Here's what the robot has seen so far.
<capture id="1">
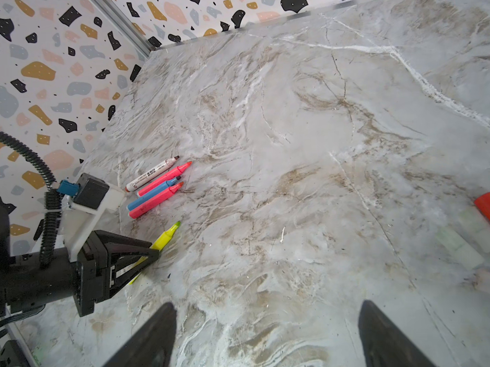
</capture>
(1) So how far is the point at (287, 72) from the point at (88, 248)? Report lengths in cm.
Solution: around 38.0 centimeters
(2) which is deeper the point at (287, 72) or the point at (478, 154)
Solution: the point at (287, 72)
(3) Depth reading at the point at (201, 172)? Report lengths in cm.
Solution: around 41.0 centimeters
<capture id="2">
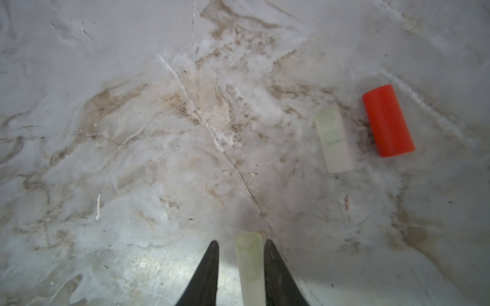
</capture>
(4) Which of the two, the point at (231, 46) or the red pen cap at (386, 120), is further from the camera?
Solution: the point at (231, 46)
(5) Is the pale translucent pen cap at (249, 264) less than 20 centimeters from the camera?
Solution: yep
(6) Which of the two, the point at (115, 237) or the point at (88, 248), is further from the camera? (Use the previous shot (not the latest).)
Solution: the point at (115, 237)
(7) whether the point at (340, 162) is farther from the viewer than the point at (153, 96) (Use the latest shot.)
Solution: nope
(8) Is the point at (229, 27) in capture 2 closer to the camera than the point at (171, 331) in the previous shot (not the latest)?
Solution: nope
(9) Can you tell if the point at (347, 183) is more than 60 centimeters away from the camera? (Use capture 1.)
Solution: nope
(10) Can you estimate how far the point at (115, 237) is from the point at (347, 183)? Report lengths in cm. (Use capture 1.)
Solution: around 32.8 centimeters
